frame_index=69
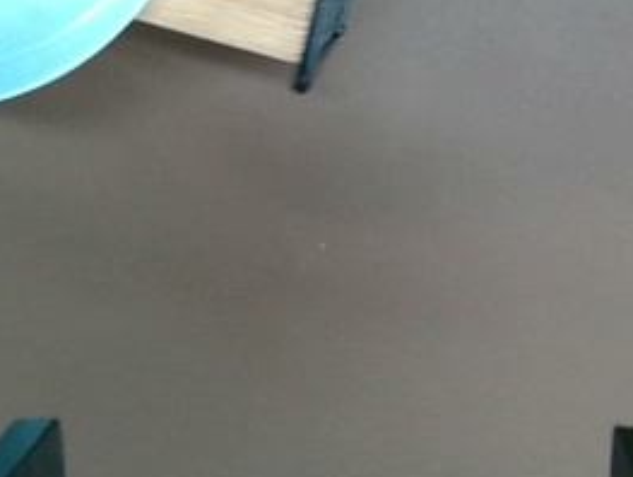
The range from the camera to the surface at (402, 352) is 51.6 cm.
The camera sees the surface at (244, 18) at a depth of 31.6 cm.
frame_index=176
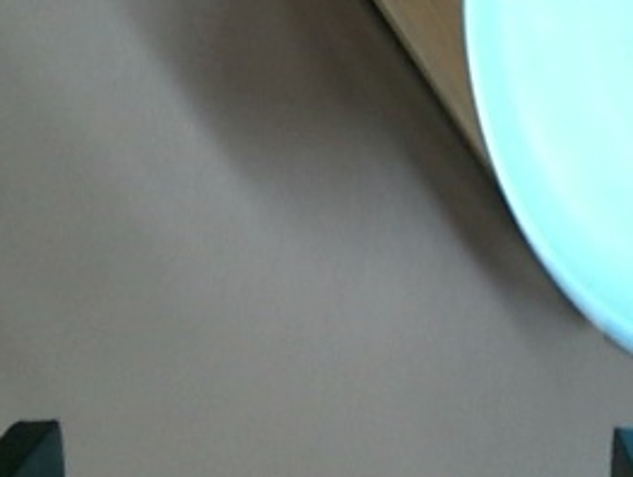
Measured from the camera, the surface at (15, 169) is 34.4 cm away.
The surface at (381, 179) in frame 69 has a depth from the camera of 49.0 cm.
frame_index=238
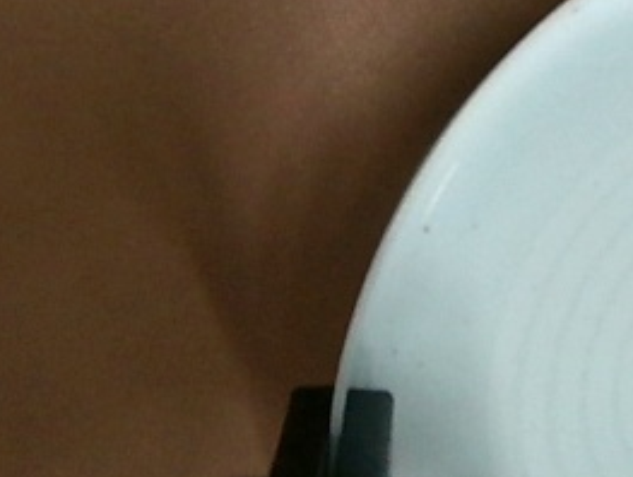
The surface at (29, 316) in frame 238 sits 18.7 cm from the camera.
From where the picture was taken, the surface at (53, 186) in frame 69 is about 50.2 cm away.
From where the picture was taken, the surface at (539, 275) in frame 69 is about 49.9 cm away.
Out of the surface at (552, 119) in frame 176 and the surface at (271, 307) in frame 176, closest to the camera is the surface at (552, 119) in frame 176.
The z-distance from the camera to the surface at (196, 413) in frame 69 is 53.2 cm.
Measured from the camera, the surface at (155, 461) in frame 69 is 54.1 cm away.
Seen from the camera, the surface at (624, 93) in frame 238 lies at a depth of 16.0 cm.
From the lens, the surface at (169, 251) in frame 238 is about 18.6 cm away.
